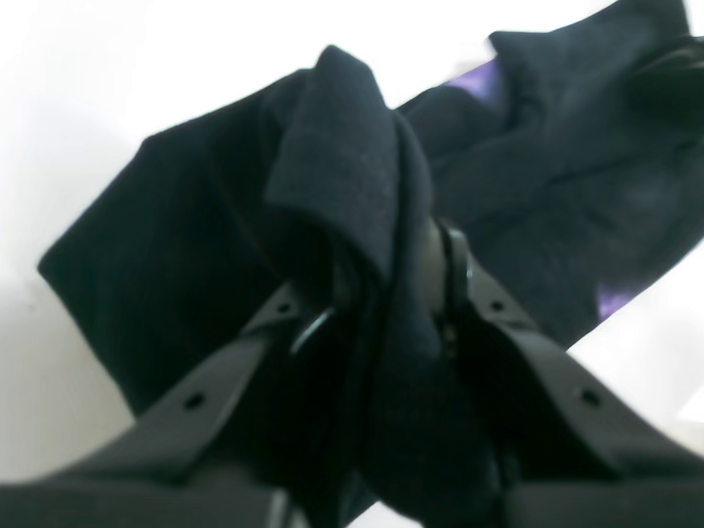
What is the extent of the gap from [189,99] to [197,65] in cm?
2.0

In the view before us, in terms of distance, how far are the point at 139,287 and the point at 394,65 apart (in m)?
0.180

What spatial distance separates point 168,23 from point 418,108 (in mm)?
134

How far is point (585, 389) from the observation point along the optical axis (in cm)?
5.7

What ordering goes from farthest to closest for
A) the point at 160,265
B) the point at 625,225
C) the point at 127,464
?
the point at 625,225 > the point at 160,265 > the point at 127,464

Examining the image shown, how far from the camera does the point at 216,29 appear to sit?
0.217m

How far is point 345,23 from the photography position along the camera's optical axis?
23.4cm

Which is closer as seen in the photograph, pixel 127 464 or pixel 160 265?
pixel 127 464

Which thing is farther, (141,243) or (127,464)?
(141,243)

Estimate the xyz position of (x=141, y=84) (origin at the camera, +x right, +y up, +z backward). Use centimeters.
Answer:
(-10.0, 8.6, -20.4)

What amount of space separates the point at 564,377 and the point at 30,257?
20.9 centimetres

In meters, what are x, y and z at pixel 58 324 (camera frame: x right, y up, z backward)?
(-0.117, -0.025, -0.173)

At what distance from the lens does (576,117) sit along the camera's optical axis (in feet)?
0.734

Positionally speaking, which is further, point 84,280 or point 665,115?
point 665,115

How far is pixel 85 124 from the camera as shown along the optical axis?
0.196 meters

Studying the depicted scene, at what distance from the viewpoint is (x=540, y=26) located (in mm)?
258

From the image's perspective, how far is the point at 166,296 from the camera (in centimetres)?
15.4

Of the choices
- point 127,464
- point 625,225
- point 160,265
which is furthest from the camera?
point 625,225

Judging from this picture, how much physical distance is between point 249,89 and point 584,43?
0.682ft

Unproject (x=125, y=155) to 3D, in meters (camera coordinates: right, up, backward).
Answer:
(-0.103, 0.050, -0.197)

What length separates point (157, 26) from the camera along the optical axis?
21.2 cm

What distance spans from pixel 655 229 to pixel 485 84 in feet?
0.462

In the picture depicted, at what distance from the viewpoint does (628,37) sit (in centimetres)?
24.4
